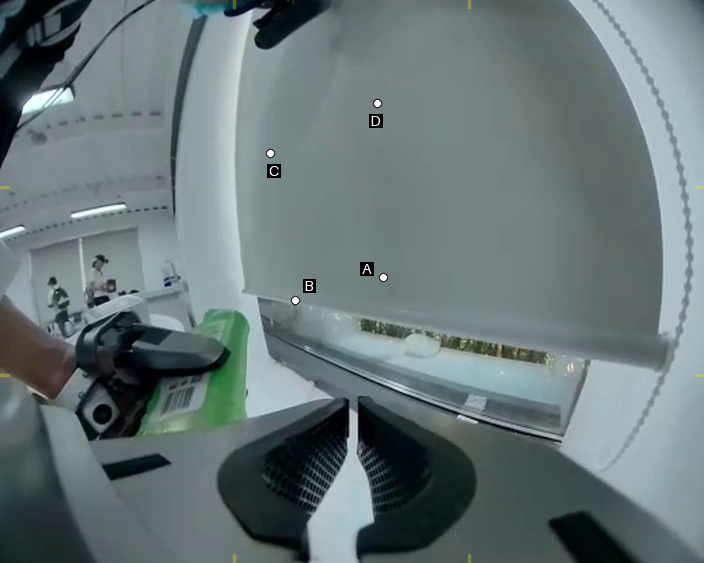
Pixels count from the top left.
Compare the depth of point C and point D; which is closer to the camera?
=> point D
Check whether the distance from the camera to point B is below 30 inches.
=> yes
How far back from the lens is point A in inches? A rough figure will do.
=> 10 inches
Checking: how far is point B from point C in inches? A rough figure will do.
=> 13 inches
